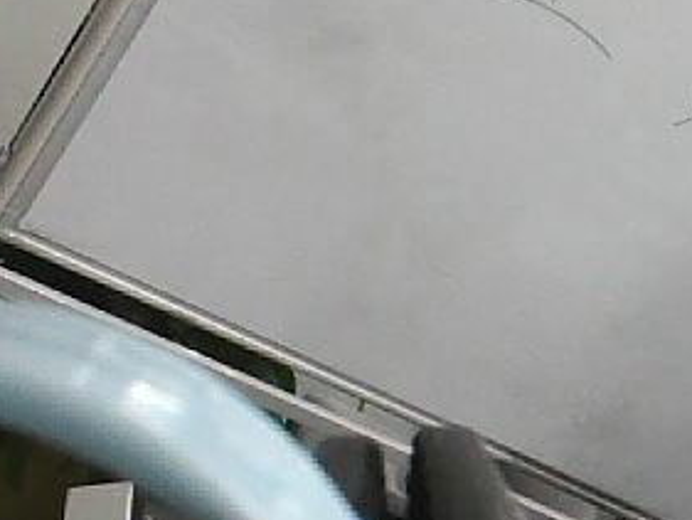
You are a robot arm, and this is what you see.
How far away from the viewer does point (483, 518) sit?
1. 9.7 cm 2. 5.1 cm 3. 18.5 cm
1

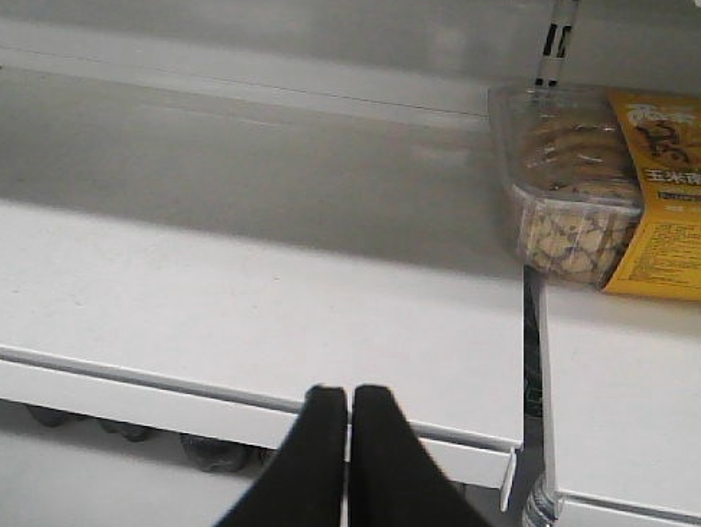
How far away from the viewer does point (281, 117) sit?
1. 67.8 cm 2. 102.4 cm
1

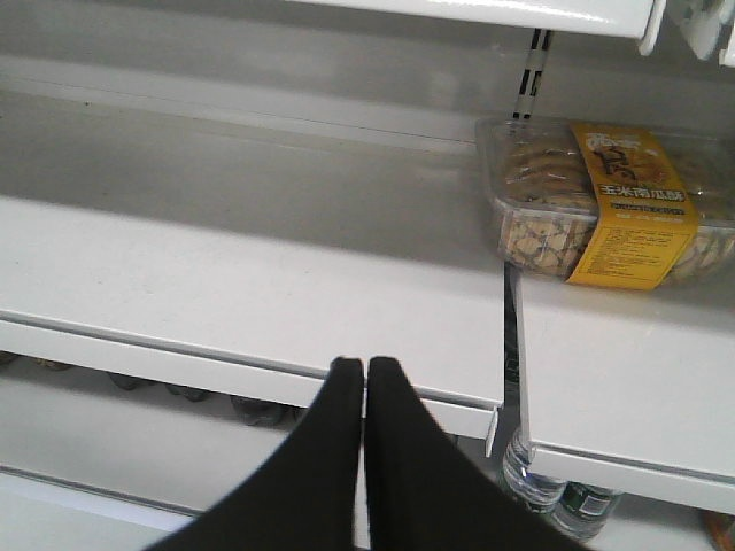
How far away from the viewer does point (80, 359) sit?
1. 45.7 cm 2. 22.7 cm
1

